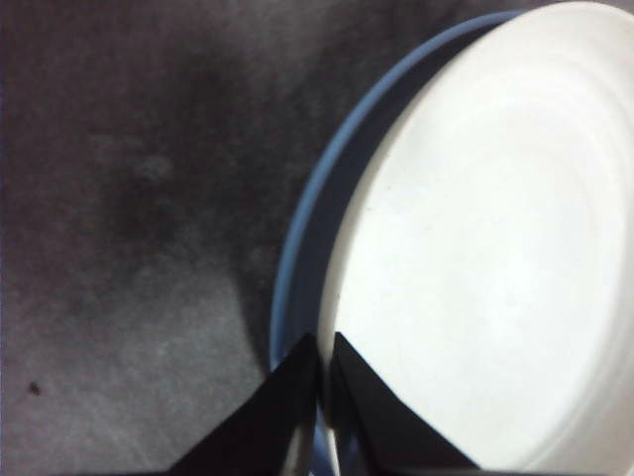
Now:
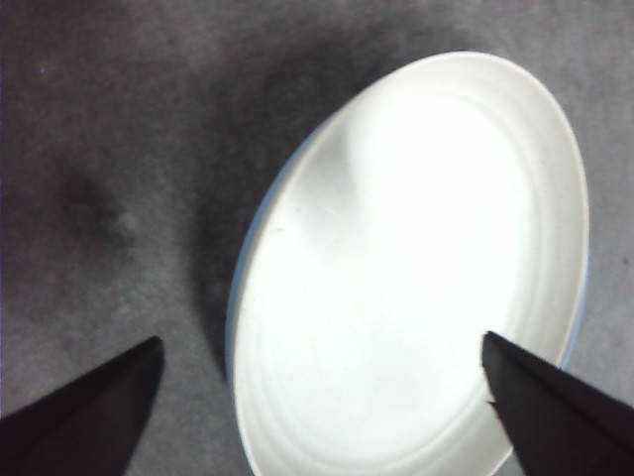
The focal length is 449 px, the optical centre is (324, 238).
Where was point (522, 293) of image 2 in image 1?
[579, 288]
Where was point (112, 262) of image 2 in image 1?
[137, 212]
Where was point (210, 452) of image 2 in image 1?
hidden
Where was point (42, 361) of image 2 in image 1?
[44, 326]
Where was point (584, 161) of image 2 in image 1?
out of view
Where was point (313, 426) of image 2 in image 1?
hidden
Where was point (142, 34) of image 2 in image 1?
out of view
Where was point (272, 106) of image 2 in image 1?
[335, 43]
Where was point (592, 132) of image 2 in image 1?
out of view
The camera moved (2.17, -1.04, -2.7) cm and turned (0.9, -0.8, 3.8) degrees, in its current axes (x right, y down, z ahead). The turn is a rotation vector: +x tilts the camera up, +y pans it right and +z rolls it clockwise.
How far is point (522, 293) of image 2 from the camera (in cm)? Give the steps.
Match in image 1: (579, 288)
Lens distortion: small
Corrected for the turn = (579, 288) rotated by (-0.9, 0.8, -3.8) degrees = (591, 278)
Shift in x = 591 - 522 = 69 px
Pixels from centre = 591 - 324 = 267 px
Depth = (focal length * move right - pixels from centre * move ahead) / shift = (449 * 2.17 - 267 * (-2.7)) / 69 = (974.33 - (-720.9)) / 69 = 1695.23 / 69 = 24.6 cm
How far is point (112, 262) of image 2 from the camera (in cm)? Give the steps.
Match in image 1: (137, 212)
Lens distortion: small
Corrected for the turn = (137, 212) rotated by (-0.9, 0.8, -3.8) degrees = (143, 231)
Shift in x = 143 - 112 = 31 px
Pixels from centre = 143 - 324 = -181 px
Depth = (focal length * move right - pixels from centre * move ahead) / shift = (449 * 2.17 - (-181) * (-2.7)) / 31 = (974.33 - 488.7) / 31 = 485.63 / 31 = 15.7 cm
